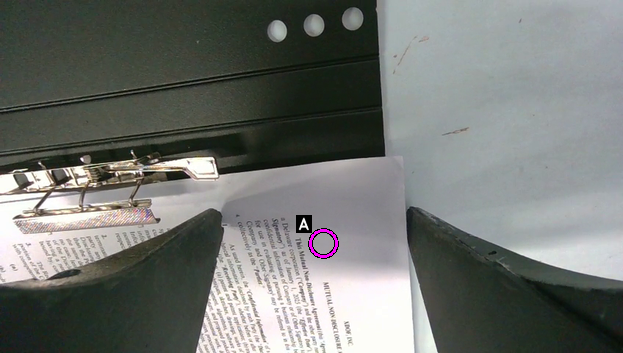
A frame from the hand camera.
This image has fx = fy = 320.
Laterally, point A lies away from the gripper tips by 0.005 m to the right.
